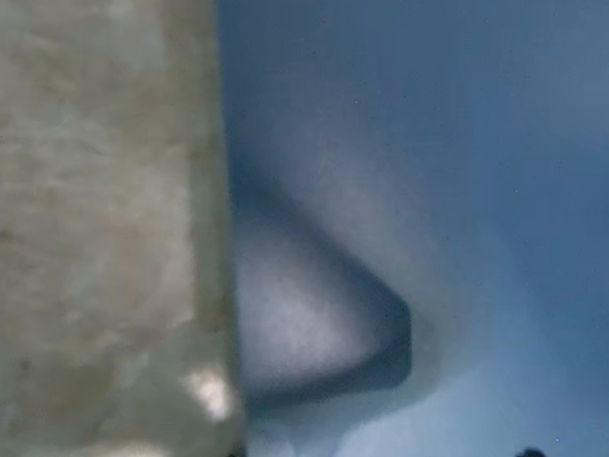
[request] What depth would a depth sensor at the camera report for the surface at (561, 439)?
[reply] 141 millimetres
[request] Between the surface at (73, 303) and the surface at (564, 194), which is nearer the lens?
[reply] The surface at (73, 303)
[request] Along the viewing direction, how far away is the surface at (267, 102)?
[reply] 78 millimetres
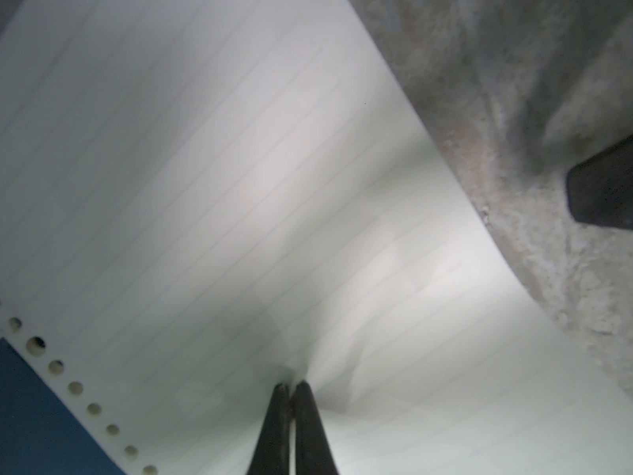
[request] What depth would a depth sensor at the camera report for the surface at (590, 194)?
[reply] 82 millimetres
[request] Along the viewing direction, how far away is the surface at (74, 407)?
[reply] 88 millimetres
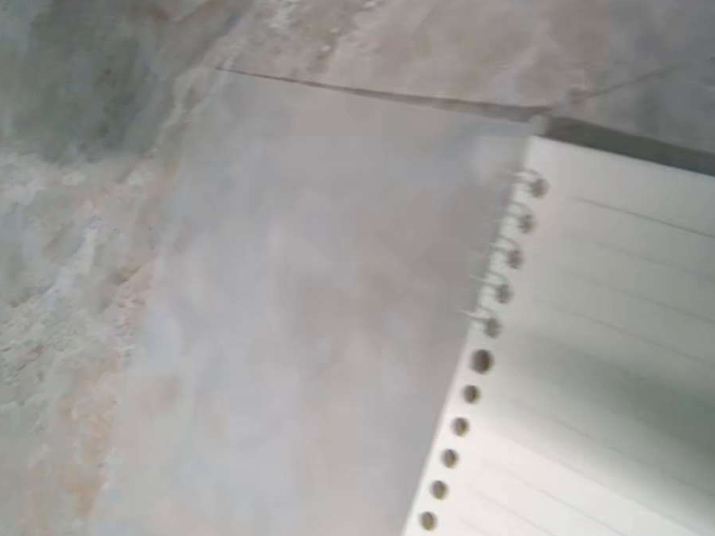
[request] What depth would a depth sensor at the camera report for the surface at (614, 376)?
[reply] 145 millimetres
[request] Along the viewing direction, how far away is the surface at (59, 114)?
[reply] 303 millimetres
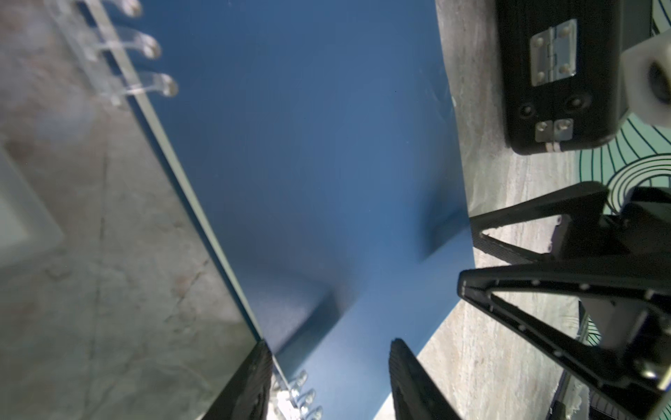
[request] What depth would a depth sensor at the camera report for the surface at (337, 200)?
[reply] 106 millimetres
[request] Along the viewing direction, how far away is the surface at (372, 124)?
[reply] 113 millimetres
